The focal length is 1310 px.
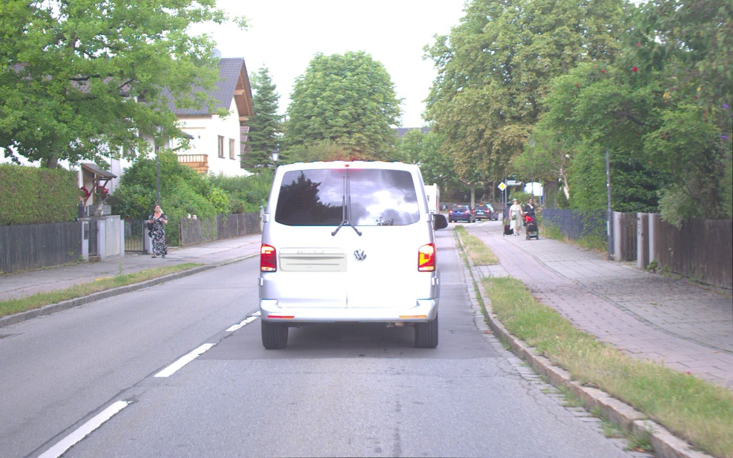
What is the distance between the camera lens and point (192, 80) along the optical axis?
1311 inches

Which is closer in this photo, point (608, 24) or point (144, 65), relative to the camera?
point (144, 65)

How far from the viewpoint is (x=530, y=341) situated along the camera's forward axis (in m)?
13.5

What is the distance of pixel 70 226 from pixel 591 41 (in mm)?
37611

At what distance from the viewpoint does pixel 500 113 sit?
6141 centimetres

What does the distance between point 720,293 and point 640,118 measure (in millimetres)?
3266

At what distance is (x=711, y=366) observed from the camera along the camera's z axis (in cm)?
1106

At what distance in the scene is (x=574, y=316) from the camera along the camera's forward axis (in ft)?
53.1

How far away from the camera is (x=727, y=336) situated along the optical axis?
13.3 metres

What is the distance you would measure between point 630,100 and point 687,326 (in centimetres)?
578

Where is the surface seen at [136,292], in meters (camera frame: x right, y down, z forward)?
(-4.11, 1.23, 23.66)

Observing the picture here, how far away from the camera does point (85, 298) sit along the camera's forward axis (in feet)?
68.8

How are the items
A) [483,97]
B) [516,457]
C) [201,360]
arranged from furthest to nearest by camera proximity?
1. [483,97]
2. [201,360]
3. [516,457]

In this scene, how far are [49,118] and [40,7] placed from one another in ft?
10.7

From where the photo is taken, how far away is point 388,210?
12733 millimetres

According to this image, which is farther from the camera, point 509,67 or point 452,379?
point 509,67

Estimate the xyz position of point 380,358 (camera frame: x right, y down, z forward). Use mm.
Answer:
(158, 1309, 12813)

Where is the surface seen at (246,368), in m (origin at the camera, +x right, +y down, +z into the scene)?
(-1.11, 1.35, 12.33)

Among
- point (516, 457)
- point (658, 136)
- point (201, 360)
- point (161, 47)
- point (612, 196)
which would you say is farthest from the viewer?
point (612, 196)

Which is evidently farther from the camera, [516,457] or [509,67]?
[509,67]

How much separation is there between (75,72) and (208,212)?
18.0 meters

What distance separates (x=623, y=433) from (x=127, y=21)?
978 inches

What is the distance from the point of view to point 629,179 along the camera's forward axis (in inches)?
1238
